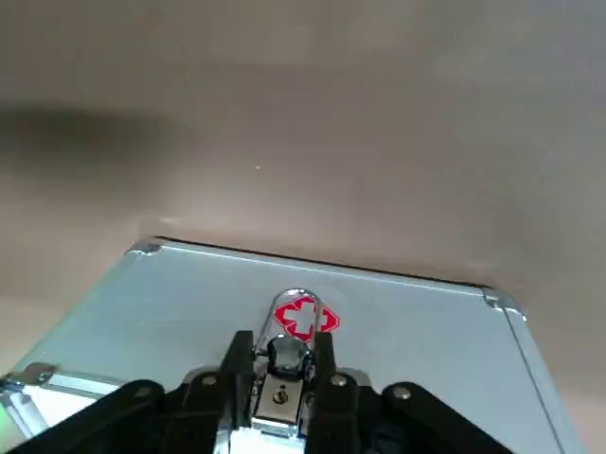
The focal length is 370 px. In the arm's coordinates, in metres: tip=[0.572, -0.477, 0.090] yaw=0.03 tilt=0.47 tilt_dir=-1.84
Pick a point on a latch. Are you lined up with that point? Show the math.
Latch: pixel (285, 363)
Spot straight below the gripper: (285, 351)
Offset right in the image: about 0.002 m
Offset up in the image: about 0.002 m
Image right, in the arm's axes = (cos(yaw), sin(yaw)) = (cos(0.03), sin(0.03)) = (1.000, 0.030)
Image up, in the arm's axes = (-sin(yaw), cos(yaw)) = (-0.030, 1.000)
Move = offset right * image right + offset up * image up = 0.002 * (1.000, 0.030) + 0.002 * (-0.030, 1.000) = (0.002, 0.002) m
Target = tip + move = (0.572, -0.477) + (0.002, 0.002) = (0.574, -0.475) m
Distance to move = sqrt(0.002^2 + 0.002^2) = 0.003 m
Lined up (within 0.02 m)? 0.003 < 0.02, so yes
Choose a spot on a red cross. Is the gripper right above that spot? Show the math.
Red cross: pixel (305, 319)
Spot straight below the gripper: (285, 351)
Offset right in the image: about 0.004 m
Offset up in the image: about -0.013 m (as if seen from straight overhead; perspective puts the point's pixel above the landing spot)
Image right, in the arm's axes = (cos(yaw), sin(yaw)) = (cos(0.03), sin(0.03)) = (1.000, 0.030)
Image up, in the arm's axes = (-sin(yaw), cos(yaw)) = (-0.030, 1.000)
Move = offset right * image right + offset up * image up = 0.004 * (1.000, 0.030) + (-0.013) * (-0.030, 1.000) = (0.004, -0.013) m
Target = tip + move = (0.572, -0.477) + (0.004, -0.013) = (0.576, -0.490) m
Distance to move = sqrt(0.004^2 + (-0.013)^2) = 0.014 m
Lined up (within 0.02 m)? 0.014 < 0.02, so yes
